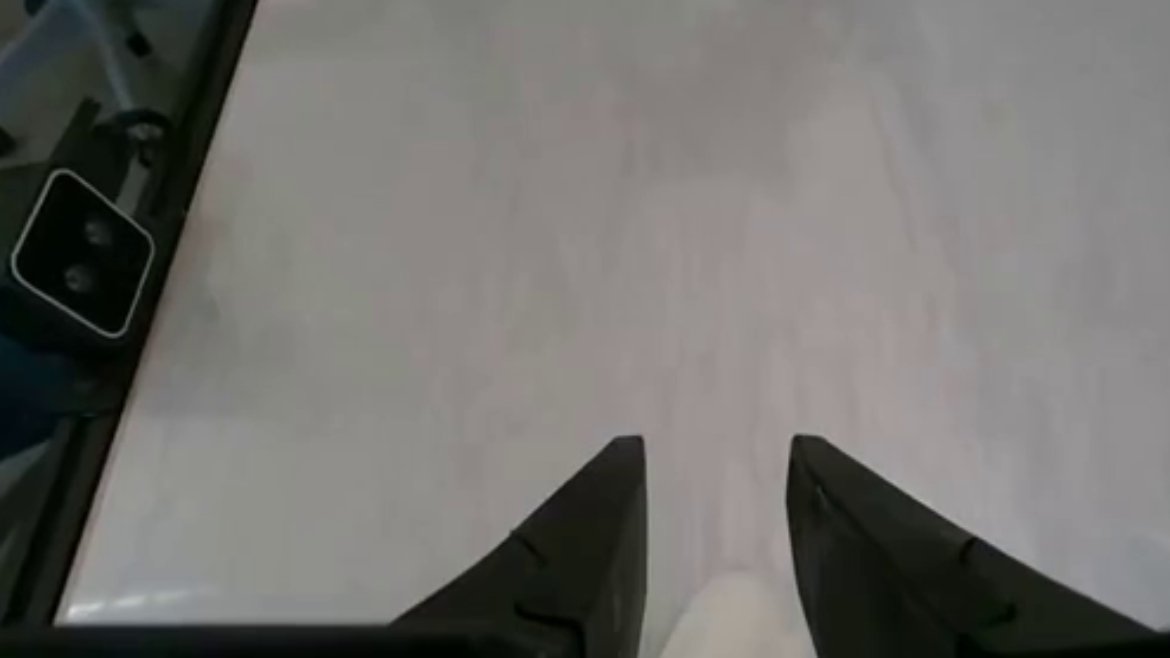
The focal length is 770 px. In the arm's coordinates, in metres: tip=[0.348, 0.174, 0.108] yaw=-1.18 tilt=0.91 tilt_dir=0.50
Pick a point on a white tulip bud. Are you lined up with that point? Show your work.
White tulip bud: at (723, 652)
Going straight down, the gripper lands at: (744, 611)
Error right in the image ≈ -0.005 m
Error up in the image ≈ -0.010 m
Image right, in the arm's axes = (cos(yaw), sin(yaw)) = (cos(-1.18), sin(-1.18)) = (0.381, -0.925)
Image up, in the arm's axes = (-sin(yaw), cos(yaw)) = (0.925, 0.381)
Move = error right × image right + error up × image up = -0.005 × (0.381, -0.925) + (-0.010) × (0.925, 0.381) = (-0.011, 0.001) m
New position = tip + move = (0.348, 0.174) + (-0.011, 0.001) = (0.337, 0.175) m
Length of the move = √((-0.011)² + 0.001²) = 0.011 m
Lined up (within 0.02 m)? 0.011 < 0.02, so yes
